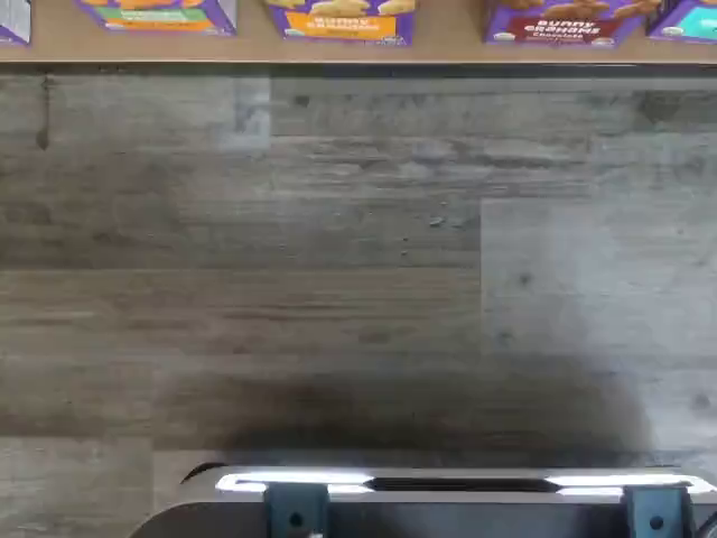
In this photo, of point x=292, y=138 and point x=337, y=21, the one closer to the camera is point x=337, y=21.
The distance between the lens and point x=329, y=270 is 80 cm.
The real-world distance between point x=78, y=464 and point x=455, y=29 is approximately 66 cm.
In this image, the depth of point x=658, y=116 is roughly 79 cm.
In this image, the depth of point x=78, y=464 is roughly 81 cm.
